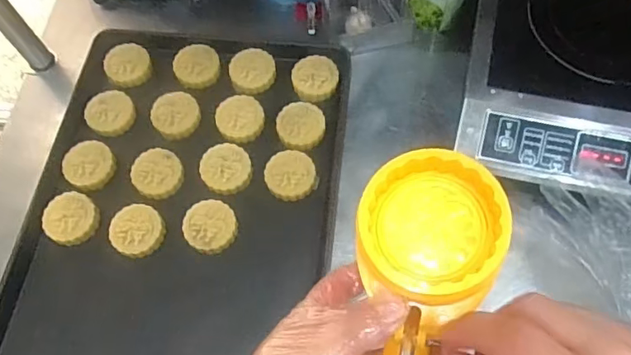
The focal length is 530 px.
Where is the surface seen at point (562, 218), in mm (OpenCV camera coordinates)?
(312, 52, 664)

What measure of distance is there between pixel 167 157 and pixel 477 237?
21.03 inches

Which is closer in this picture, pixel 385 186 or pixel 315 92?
pixel 385 186

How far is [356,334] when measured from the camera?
0.904 ft

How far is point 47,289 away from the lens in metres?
0.683

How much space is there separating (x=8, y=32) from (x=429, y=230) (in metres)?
0.743

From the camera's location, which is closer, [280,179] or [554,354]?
[554,354]

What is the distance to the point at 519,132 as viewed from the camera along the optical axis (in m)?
0.663

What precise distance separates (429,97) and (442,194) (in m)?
0.518

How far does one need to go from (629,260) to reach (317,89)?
0.466 m

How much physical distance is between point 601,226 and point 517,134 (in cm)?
15.0

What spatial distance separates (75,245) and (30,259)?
0.195 ft

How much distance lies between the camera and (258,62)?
79.4cm

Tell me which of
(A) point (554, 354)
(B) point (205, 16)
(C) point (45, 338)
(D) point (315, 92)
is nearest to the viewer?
(A) point (554, 354)

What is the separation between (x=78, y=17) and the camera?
3.079ft

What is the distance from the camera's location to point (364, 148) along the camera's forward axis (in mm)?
761

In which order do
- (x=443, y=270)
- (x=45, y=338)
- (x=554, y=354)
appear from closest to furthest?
(x=554, y=354)
(x=443, y=270)
(x=45, y=338)

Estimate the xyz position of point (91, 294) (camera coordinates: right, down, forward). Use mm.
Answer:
(-295, 154, 692)

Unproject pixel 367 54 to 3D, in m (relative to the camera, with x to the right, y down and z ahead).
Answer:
(0.085, -0.204, 0.868)

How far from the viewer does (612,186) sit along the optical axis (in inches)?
24.49

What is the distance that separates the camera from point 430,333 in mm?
284

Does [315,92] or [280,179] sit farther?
[315,92]

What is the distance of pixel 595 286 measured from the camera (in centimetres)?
65.5
